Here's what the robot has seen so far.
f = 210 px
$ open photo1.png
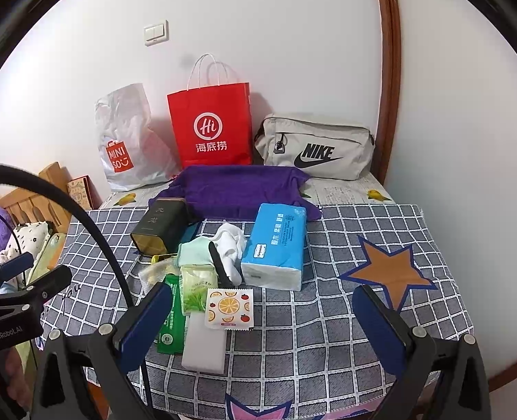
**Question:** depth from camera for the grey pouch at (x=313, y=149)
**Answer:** approx. 566 mm

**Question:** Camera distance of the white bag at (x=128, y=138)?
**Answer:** approx. 487 mm

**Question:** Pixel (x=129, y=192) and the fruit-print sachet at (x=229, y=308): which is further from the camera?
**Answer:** pixel (x=129, y=192)

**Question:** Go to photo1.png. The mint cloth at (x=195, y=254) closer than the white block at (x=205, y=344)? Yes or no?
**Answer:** no

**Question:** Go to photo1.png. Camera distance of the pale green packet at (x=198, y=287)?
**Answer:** approx. 276 mm

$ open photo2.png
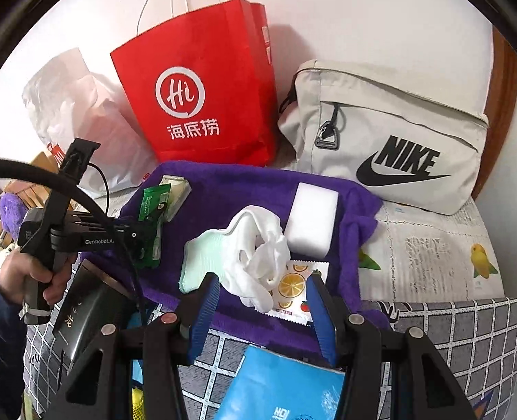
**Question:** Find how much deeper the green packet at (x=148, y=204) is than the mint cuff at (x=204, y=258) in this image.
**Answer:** approx. 65 mm

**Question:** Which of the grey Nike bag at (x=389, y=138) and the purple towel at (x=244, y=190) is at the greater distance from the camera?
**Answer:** the purple towel

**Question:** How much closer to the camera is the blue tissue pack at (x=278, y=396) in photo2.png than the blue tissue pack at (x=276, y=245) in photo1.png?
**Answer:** 209 mm

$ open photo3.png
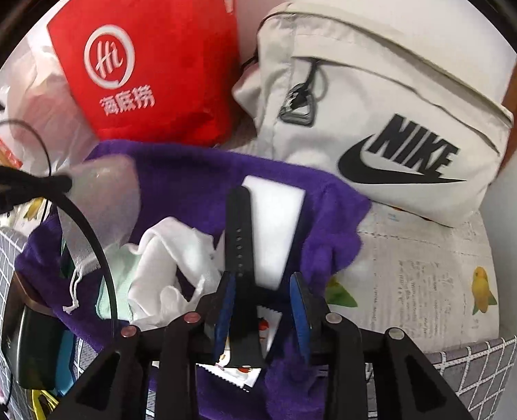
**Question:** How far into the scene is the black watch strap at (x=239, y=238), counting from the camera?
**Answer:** approx. 146 mm

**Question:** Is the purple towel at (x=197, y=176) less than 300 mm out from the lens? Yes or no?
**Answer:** yes

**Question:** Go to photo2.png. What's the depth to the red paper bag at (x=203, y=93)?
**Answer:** approx. 252 mm

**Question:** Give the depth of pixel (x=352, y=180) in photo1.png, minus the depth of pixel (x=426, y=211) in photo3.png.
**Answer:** 425 mm

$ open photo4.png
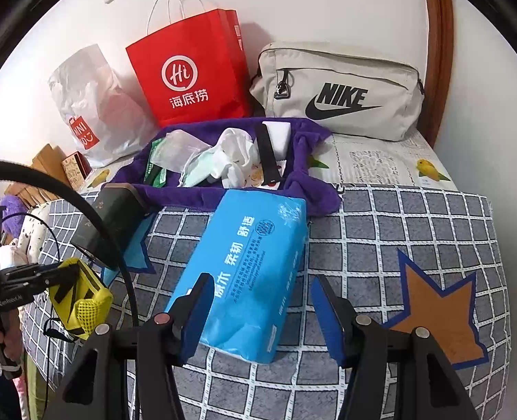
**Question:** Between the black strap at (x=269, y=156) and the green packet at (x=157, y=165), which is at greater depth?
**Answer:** the green packet

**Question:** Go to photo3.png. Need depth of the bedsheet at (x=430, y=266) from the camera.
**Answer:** approx. 160 mm

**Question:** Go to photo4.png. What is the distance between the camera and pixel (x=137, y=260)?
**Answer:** approx. 253 mm

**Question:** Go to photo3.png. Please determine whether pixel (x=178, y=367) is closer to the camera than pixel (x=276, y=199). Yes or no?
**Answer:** yes

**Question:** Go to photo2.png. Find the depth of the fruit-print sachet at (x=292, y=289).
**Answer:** approx. 190 mm

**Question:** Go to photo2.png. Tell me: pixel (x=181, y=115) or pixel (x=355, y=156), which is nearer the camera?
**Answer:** pixel (x=355, y=156)

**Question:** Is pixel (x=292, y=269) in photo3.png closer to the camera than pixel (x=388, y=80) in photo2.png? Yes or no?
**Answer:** yes

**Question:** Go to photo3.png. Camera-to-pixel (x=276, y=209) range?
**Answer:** approx. 156 mm

